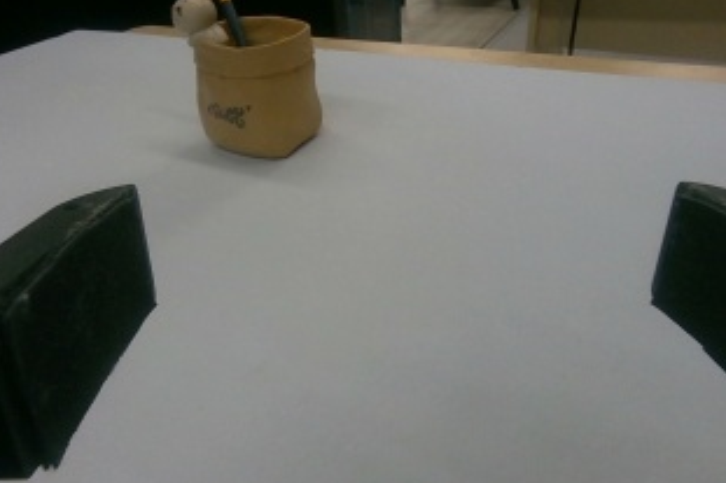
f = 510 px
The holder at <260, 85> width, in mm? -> About 78mm.
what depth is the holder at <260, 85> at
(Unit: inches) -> Depth: 12.4in.
